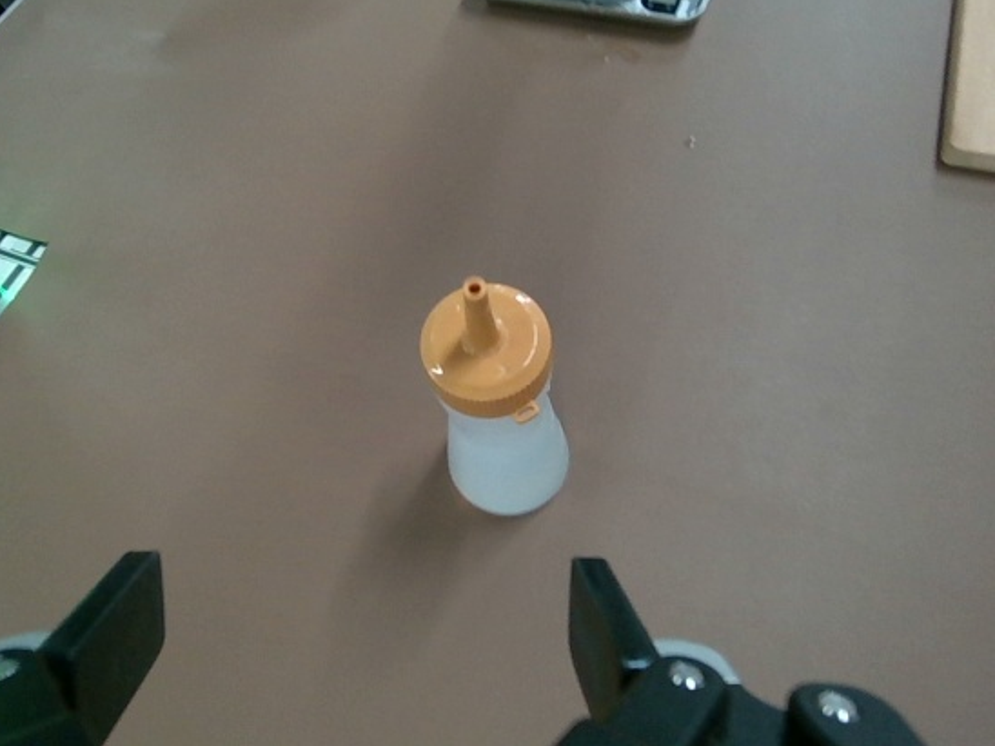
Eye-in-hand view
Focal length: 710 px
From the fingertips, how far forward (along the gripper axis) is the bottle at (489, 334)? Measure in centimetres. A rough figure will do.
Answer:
10 centimetres
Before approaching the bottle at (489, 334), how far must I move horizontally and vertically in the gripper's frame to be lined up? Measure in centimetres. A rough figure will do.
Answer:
right: 4 centimetres; up: 4 centimetres
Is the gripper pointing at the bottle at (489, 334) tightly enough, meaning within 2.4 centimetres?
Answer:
nope
